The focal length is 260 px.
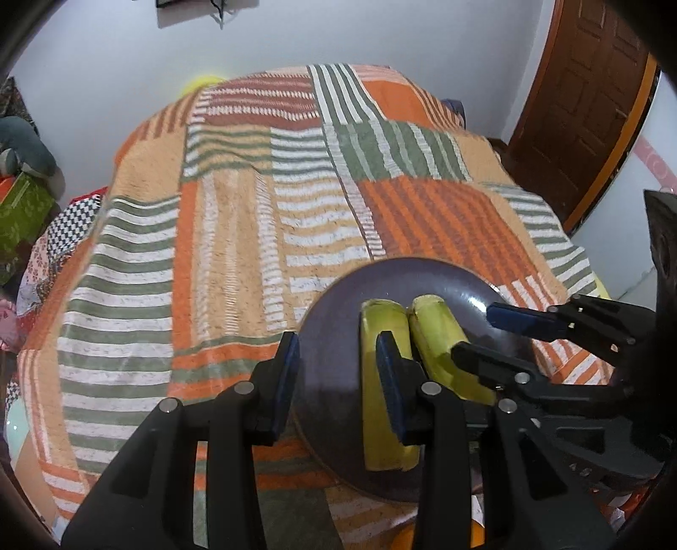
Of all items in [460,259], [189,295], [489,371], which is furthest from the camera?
[460,259]

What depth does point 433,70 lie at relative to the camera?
1.056 metres

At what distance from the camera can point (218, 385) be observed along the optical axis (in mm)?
157

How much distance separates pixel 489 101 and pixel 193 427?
2.101m

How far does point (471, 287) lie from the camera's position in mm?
205

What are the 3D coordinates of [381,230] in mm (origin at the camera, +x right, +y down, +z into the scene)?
(41, -42, 251)

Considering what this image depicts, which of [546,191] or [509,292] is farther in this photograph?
[546,191]

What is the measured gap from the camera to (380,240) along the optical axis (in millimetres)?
242

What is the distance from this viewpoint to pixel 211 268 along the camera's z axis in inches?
8.18

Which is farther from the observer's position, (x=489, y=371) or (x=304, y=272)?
(x=304, y=272)

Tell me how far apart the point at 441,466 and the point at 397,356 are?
0.052 m

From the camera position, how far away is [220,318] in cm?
18.2

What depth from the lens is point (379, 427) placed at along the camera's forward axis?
0.393 feet

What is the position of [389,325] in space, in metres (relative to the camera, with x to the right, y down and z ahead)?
(0.032, 0.033, 0.161)

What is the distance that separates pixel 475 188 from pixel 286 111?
30.7 cm

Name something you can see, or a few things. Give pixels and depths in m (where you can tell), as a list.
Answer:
- brown wooden door (583, 105)
- dark purple plate (339, 304): 0.190 m

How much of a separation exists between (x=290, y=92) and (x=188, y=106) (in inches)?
6.88

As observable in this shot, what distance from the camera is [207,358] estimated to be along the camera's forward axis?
0.547 feet
